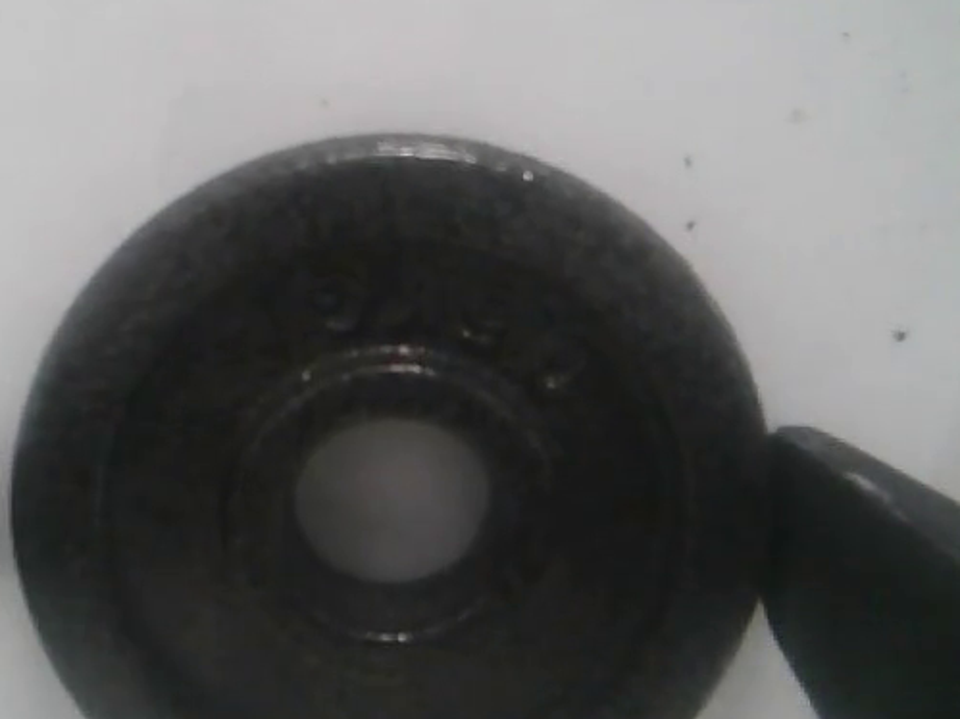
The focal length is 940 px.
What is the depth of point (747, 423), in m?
0.12
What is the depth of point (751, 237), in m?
0.13
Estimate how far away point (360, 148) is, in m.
0.12
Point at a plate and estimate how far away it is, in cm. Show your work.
Position in the image: (174, 487)
Edge pixels: (12, 484), (757, 484)
Apparent span = 757 - 12 = 745 px
Actual span: about 9.6 cm
Distance = focal length * actual span / apparent span = 940 * 9.6 / 745 = 12.1 cm
